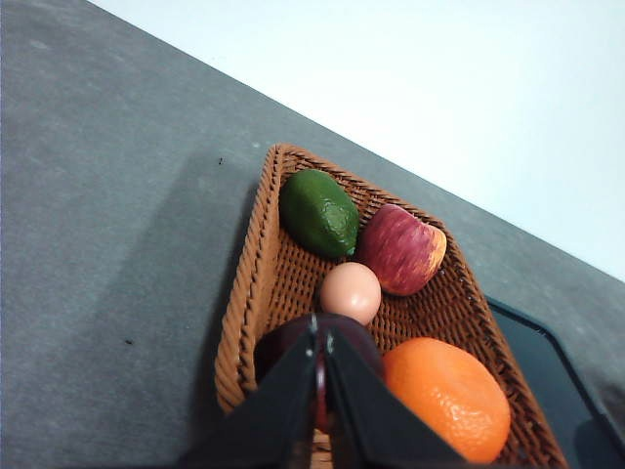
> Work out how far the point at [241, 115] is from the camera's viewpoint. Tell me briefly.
57.9 cm.
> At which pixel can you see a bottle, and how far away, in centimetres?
I don't see a bottle.
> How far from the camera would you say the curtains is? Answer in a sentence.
I can't tell, because I don't see any curtains.
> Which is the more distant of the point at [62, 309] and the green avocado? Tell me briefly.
Looks like the green avocado.
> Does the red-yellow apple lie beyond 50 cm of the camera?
no
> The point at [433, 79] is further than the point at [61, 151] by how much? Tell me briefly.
Close to 35.4 cm.
